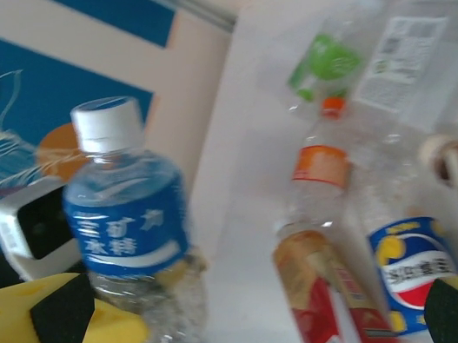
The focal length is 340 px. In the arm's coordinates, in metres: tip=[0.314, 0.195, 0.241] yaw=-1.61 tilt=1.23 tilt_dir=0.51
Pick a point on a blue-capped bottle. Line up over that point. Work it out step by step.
Blue-capped bottle: pixel (125, 202)
Spot straight below the gripper: right of the picture
Gap right in the picture: about -0.084 m
Gap up in the picture: about 0.048 m
Picture right, in the arm's axes = (cos(yaw), sin(yaw)) = (cos(-1.61), sin(-1.61)) = (-0.039, -0.999)
Picture up, in the arm's axes = (-sin(yaw), cos(yaw)) = (0.999, -0.039)
Move = gap right * picture right + gap up * picture up = -0.084 * (-0.039, -0.999) + 0.048 * (0.999, -0.039) = (0.051, 0.082) m
Goal = tip + move = (0.314, 0.195) + (0.051, 0.082) = (0.365, 0.277) m
Distance to move = sqrt(0.051^2 + 0.082^2) = 0.097 m
Already lined up (within 0.02 m)? 0.097 >= 0.02, so no
